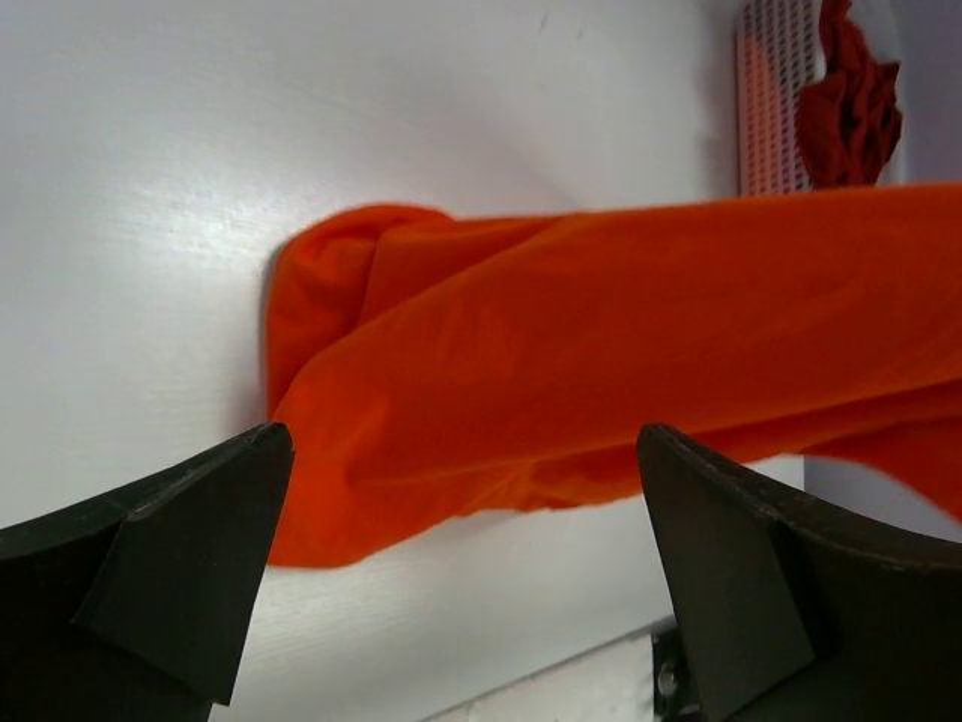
Q: Looking down the gripper's axis, how far ahead of the tips is the orange cloth at (466,367)?
1. 8.2 centimeters
2. 4.8 centimeters
A: 1. 8.2 centimeters
